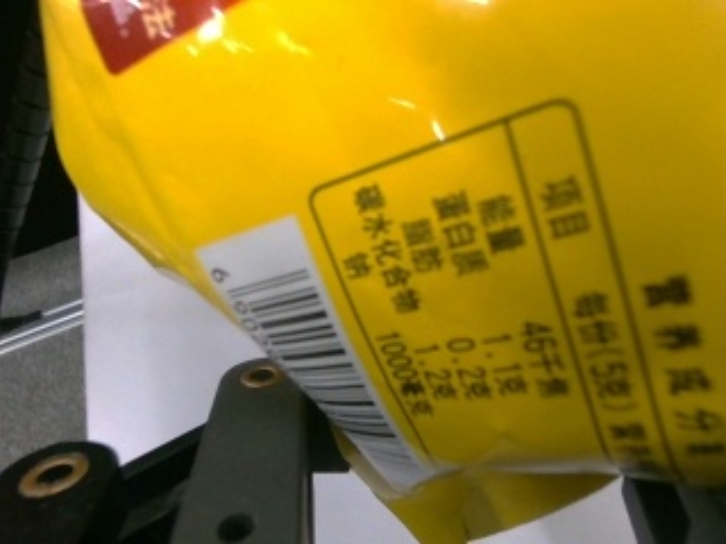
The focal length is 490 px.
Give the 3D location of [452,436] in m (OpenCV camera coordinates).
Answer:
(0.011, 0.021, 0.061)

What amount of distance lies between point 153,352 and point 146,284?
0.042 m

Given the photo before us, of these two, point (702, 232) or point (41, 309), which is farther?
point (41, 309)

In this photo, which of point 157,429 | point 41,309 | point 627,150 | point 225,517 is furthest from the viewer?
point 41,309

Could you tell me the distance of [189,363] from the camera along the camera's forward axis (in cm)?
20.2

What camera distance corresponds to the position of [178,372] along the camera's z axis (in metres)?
0.199

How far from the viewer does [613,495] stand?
0.141 meters

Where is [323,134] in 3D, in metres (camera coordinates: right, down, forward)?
(-0.004, -0.014, 0.050)

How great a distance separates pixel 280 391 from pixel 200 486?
0.022m

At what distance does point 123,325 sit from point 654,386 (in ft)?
0.717

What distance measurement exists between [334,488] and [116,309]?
5.25 inches

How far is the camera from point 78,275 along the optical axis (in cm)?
128.4

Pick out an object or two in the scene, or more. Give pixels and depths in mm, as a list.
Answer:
- barcode (305, 341): 61 mm

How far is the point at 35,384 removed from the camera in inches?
43.52

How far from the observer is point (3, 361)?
1.158 m

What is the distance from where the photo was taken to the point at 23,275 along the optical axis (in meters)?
1.299

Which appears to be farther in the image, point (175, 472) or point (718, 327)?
point (175, 472)

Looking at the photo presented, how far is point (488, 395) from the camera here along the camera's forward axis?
56 mm
